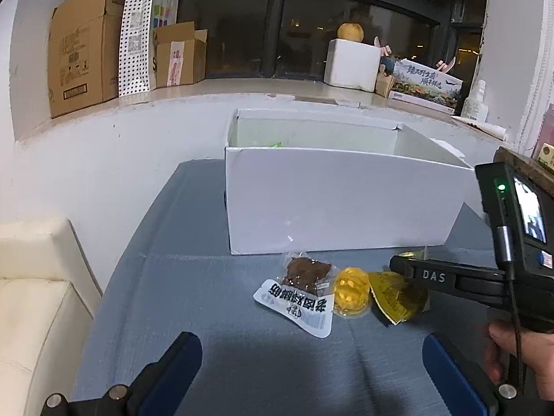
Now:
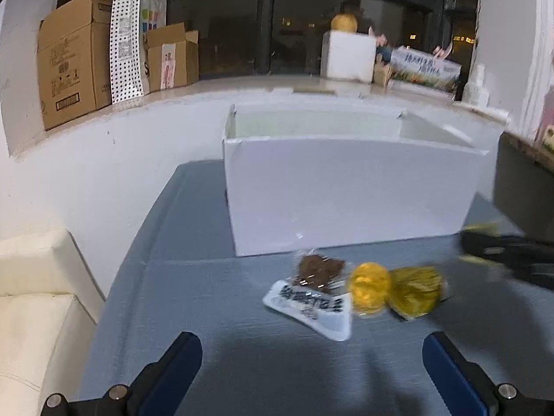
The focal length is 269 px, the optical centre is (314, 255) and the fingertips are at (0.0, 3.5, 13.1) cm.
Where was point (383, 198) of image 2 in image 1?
[371, 208]
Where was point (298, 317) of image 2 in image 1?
[284, 313]
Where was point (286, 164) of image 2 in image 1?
[282, 172]
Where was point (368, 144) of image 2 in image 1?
[360, 158]
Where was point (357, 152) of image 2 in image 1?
[349, 165]
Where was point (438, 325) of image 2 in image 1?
[419, 329]
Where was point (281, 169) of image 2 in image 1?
[277, 177]
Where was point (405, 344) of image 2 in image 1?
[383, 344]
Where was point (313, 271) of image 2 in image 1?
[301, 273]
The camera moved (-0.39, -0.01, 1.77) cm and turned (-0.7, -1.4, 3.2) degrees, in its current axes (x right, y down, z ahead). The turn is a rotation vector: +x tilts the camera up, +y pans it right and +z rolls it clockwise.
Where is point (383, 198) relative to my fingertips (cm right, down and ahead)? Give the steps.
In image 1: (371, 208)
Lens distortion: small
Without the rotation = (371, 208) rotated by (0.7, 1.4, -3.2) degrees = (375, 201)
Shift in x = 375 − 383 = -8 px, too small to triangulate
Estimated depth ≈ 25.5 cm
Right of the camera ≈ 6.8 cm
Down from the camera ≈ -5.6 cm
From the fingertips = (right, down, depth) − fingertips = (6.8, -5.6, 25.5) − (0.0, 3.5, 13.1) = (6.8, -9.1, 12.4) cm
Is that point where the fingertips would close? no
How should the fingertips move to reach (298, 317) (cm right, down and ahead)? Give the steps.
In image 1: (284, 313)
Lens distortion: small
Without the rotation = (284, 313) rotated by (0.7, 1.4, -3.2) degrees = (294, 311)
Shift in y = 311 − 317 = -6 px, too small to triangulate
Estimated depth ≈ 20.3 cm
Right of the camera = (x − centre x) × depth ÷ focal length = (298 − 314) × 20.3 ÷ 269 = -1.2 cm
Down from the camera = (y − centre y) × depth ÷ focal length = (317 − 255) × 20.3 ÷ 269 = 4.7 cm
From the fingertips = (right, down, depth) − fingertips = (-1.2, 4.7, 20.3) − (0.0, 3.5, 13.1) = (-1.2, 1.2, 7.2) cm
Is that point where the fingertips would close? no
